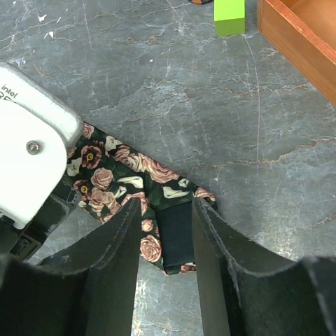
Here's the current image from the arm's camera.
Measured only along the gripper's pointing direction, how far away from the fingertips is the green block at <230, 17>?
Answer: approximately 17.0 cm
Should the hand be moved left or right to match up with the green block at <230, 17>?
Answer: right
